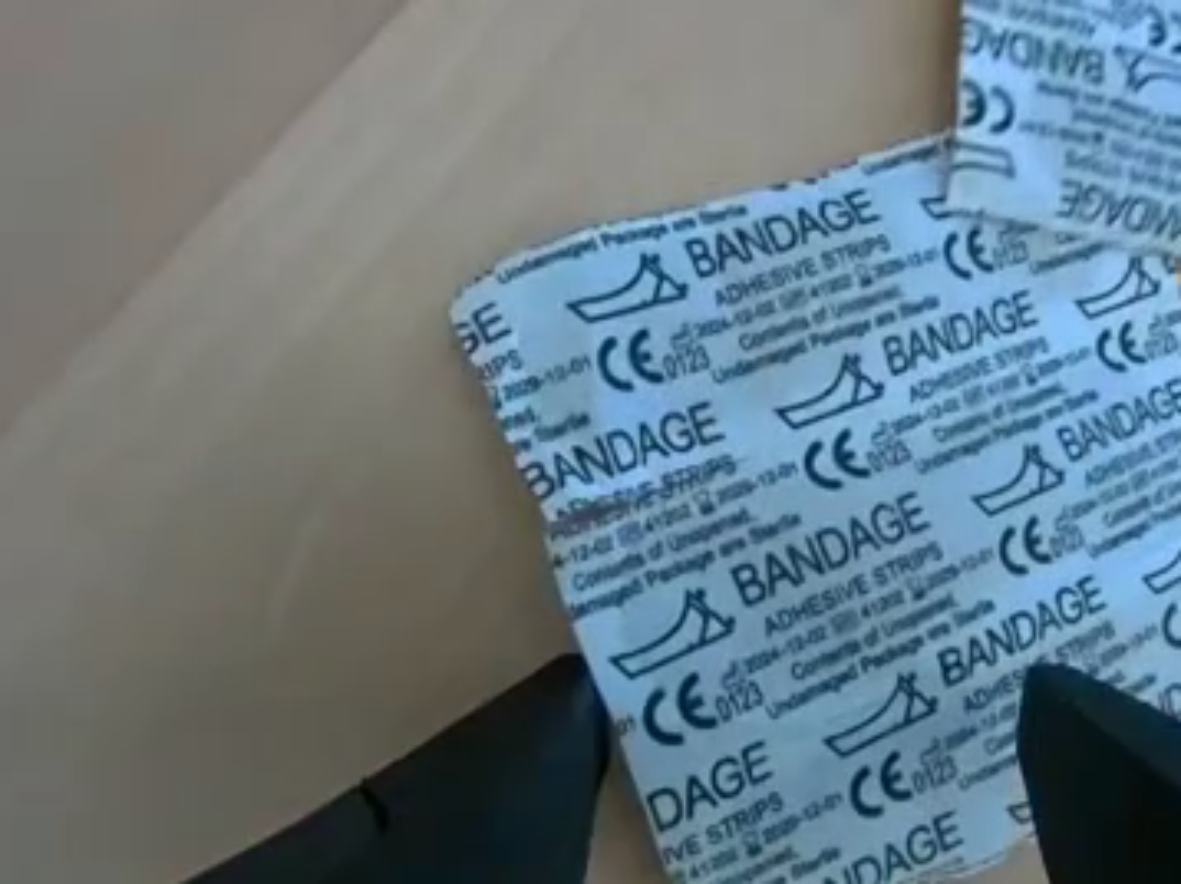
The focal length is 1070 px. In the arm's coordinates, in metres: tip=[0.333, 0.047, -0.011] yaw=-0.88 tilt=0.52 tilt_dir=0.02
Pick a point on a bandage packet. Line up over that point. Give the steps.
Bandage packet: at (879, 559)
Spot straight below the gripper: (808, 704)
Gap right in the image ~ 0.006 m
Gap up in the image ~ 0.016 m
Image right, in the arm's axes = (cos(yaw), sin(yaw)) = (cos(-0.88), sin(-0.88)) = (0.637, -0.771)
Image up, in the arm's axes = (-sin(yaw), cos(yaw)) = (0.771, 0.637)
Move = gap right * image right + gap up * image up = 0.006 * (0.637, -0.771) + 0.016 * (0.771, 0.637) = (0.016, 0.006) m
Target = tip + move = (0.333, 0.047) + (0.016, 0.006) = (0.349, 0.053) m
Distance to move = sqrt(0.016**2 + 0.006**2) = 0.017 m
Lined up before moving (within 0.02 m)? 0.017 < 0.02, so yes
